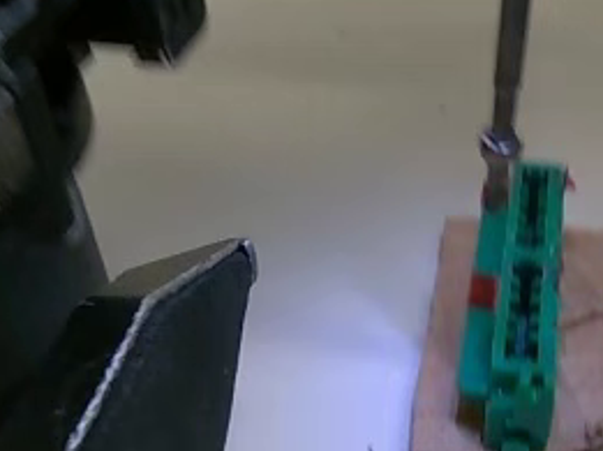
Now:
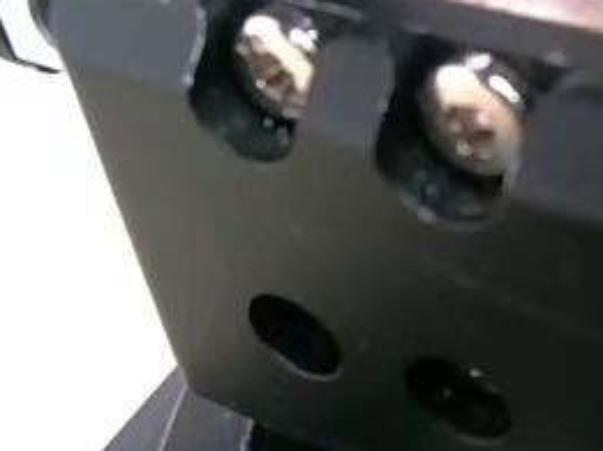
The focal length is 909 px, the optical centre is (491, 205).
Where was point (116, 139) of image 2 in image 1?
out of view
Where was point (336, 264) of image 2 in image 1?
out of view
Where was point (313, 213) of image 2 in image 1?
out of view
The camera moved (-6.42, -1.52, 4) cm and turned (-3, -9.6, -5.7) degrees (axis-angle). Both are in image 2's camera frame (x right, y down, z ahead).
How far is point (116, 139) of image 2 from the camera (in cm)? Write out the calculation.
In image 1: out of view, so can't triangulate
Estimated depth ≈ 5.1 cm
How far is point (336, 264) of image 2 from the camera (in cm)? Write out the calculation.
In image 1: out of view, so can't triangulate
Estimated depth ≈ 5.0 cm
